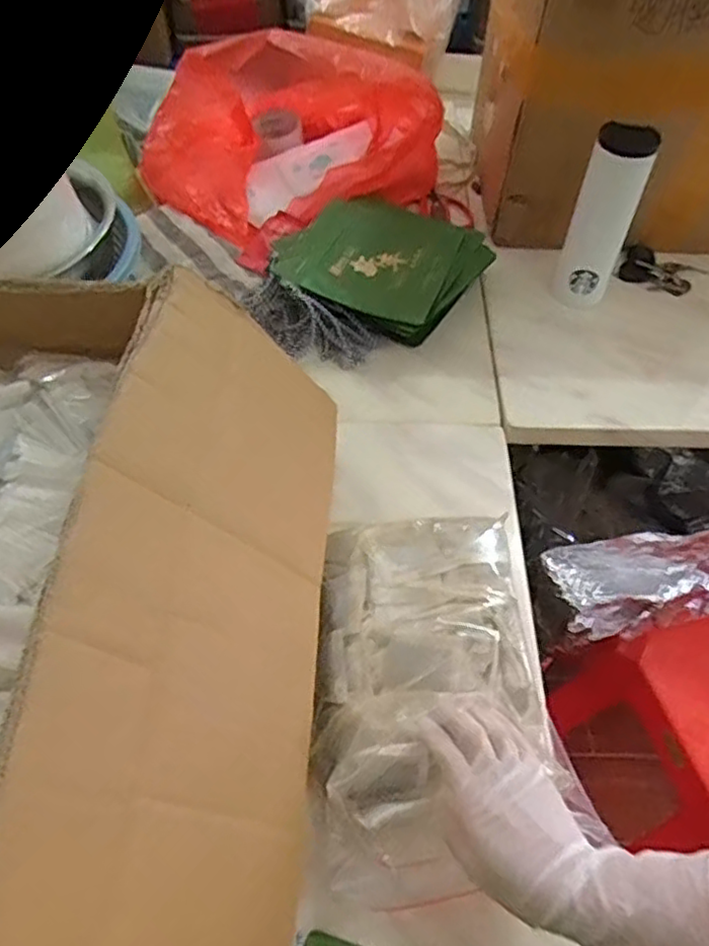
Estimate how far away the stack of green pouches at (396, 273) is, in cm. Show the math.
Opposite edges: (282, 238), (439, 323)
Actual span ≈ 23.1 cm
Apparent span = √((439 − 282)² + (323 − 238)²) = 179 px
Focal length ≈ 670 px
Depth = focal length × actual span / apparent span = 670 × 23.1 / 179 = 86.5 cm
